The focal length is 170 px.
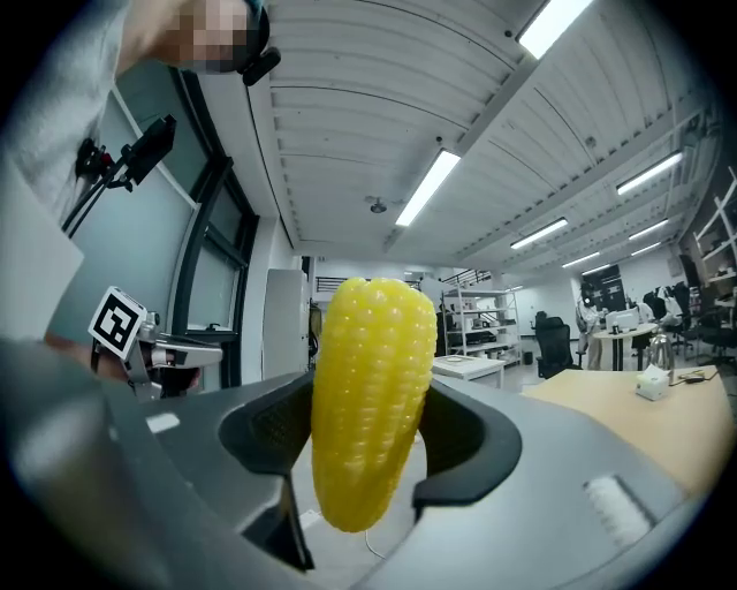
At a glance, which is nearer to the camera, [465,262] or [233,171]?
[233,171]

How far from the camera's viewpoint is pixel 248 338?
1.67 metres

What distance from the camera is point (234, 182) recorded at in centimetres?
136.7

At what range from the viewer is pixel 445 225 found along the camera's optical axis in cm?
286.9

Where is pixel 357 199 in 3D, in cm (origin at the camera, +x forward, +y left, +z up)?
(227.9, 15.9, 120.9)

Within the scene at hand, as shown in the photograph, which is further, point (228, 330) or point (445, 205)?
point (445, 205)

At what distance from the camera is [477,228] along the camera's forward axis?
2906 millimetres

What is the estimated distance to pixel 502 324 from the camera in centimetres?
353.5

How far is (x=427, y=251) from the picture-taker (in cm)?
393.4

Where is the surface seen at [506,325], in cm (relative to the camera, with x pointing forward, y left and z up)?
(349.7, -329.0, -93.6)

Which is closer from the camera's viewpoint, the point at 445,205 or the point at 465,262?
the point at 445,205

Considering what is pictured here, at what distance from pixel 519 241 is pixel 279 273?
4.00m

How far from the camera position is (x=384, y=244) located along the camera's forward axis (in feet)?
11.84

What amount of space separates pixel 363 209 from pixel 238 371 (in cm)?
266.6

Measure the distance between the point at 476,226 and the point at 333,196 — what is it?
100.20 inches

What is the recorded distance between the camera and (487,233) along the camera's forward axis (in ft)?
9.90

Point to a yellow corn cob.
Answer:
(366,398)

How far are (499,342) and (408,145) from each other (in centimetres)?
446.1
